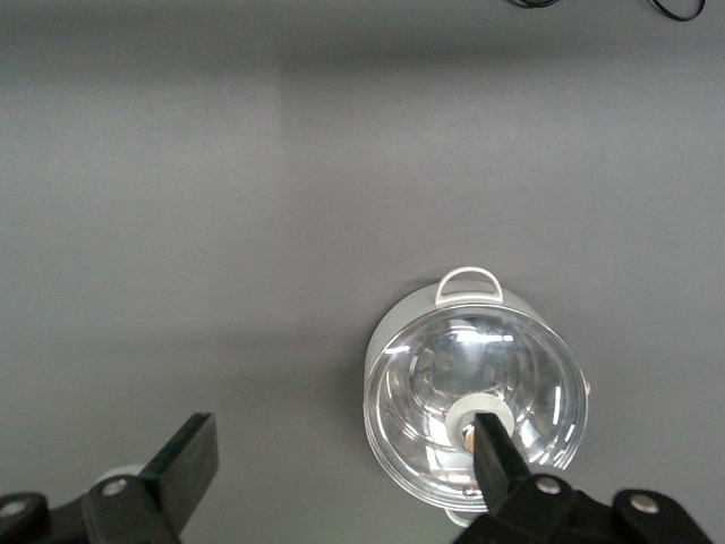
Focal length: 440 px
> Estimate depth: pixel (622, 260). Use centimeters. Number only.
56.9
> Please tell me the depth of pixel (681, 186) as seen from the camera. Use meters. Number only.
0.551
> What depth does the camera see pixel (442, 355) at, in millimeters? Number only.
566
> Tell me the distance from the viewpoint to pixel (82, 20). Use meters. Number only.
0.547
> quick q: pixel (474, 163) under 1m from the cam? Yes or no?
Yes.
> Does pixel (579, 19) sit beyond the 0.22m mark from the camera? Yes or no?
Yes.
